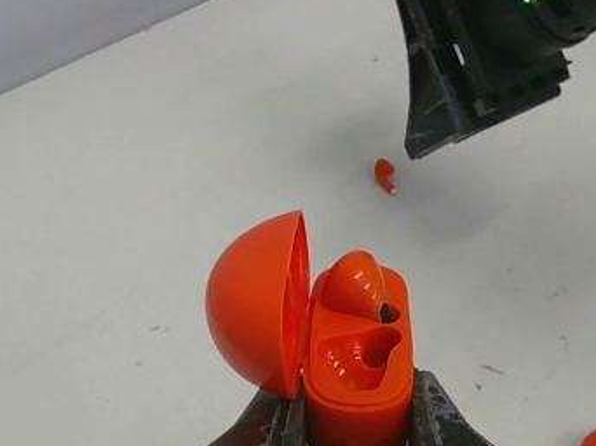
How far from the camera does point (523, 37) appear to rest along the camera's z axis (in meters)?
0.373

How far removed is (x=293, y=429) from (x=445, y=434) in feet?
0.077

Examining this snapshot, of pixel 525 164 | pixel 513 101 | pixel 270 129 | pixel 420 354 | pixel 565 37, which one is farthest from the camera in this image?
pixel 270 129

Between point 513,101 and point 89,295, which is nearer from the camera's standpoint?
point 513,101

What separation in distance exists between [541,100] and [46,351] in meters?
0.342

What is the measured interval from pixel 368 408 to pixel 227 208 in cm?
41.3

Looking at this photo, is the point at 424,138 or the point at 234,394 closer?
the point at 234,394

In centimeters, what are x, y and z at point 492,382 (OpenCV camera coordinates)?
(12.1, 9.9, 40.8)

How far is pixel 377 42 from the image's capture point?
67.5 cm

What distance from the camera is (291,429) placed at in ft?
0.340

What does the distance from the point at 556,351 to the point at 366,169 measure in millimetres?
208

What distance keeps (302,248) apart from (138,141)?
0.457m

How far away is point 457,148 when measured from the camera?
564mm

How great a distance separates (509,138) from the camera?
0.573 meters

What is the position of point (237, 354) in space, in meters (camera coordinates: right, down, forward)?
(-0.010, 0.023, 0.119)

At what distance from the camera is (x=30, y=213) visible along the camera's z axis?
0.519 m

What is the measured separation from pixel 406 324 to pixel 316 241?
35.9 cm

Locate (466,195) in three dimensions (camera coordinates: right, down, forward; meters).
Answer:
(0.130, -0.021, 0.526)

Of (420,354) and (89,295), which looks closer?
(420,354)

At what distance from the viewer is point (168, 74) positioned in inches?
25.23

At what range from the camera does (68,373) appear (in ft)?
1.384

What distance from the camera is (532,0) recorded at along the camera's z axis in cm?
35.3

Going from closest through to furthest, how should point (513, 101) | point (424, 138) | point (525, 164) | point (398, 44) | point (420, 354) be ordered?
1. point (513, 101)
2. point (420, 354)
3. point (424, 138)
4. point (525, 164)
5. point (398, 44)
